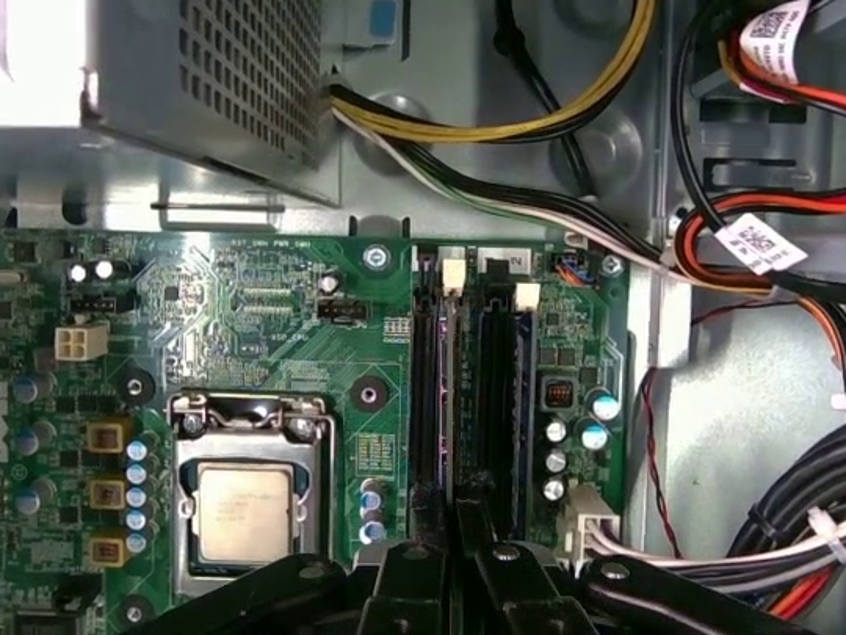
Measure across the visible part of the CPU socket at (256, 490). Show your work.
Actual size ~ 4.9 cm
Edge pixels: (174, 493), (330, 488)
Size in pixels = sqrt((330 - 174)**2 + (493 - 488)**2) = 156 px
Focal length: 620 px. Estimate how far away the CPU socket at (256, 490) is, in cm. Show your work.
Depth = focal length * actual size / size in pixels = 620 * 4.9 / 156 = 19.5 cm
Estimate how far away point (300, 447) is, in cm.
19.2
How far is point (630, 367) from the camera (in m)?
0.20
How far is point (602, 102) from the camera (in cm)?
15.8
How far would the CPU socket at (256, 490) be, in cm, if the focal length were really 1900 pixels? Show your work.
Depth = focal length * actual size / size in pixels = 1900 * 4.9 / 156 = 59.7 cm
